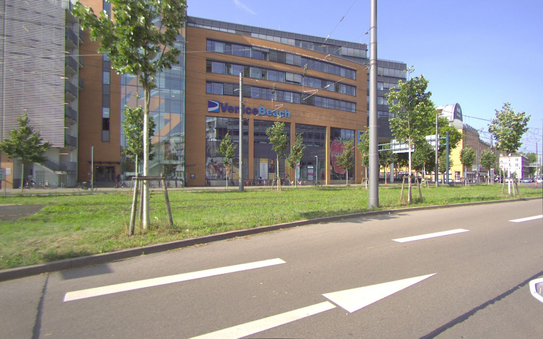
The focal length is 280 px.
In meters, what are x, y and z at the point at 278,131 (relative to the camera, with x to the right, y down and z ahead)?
(0.41, -3.43, 24.52)

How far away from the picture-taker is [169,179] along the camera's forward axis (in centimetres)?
3777

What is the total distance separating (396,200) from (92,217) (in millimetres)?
11346

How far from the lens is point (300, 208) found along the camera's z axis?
1019 centimetres

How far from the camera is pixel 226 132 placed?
113ft

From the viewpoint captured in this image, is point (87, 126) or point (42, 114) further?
point (87, 126)

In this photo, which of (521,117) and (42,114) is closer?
(521,117)

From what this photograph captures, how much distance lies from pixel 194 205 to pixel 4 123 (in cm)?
3274

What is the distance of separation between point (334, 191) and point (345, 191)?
975 millimetres

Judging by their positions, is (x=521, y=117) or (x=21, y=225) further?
(x=521, y=117)

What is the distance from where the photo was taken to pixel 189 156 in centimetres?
4196

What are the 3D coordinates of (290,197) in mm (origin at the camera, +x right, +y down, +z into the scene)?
(1033, 1468, 16530)

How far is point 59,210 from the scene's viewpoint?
10314 millimetres

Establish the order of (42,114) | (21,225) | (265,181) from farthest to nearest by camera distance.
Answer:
(265,181) → (42,114) → (21,225)

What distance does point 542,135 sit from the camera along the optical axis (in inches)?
1038

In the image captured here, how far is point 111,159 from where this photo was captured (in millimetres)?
38855

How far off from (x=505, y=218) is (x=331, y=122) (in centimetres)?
4487

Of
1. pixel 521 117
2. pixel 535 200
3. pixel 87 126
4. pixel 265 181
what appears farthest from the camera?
pixel 265 181

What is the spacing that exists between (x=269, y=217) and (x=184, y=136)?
1466 inches

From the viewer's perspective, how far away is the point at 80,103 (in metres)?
37.9

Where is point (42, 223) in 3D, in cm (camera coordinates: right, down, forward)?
(-617, 135, 744)

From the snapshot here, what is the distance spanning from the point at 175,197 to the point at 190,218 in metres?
9.53

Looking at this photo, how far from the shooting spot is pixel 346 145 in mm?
44327
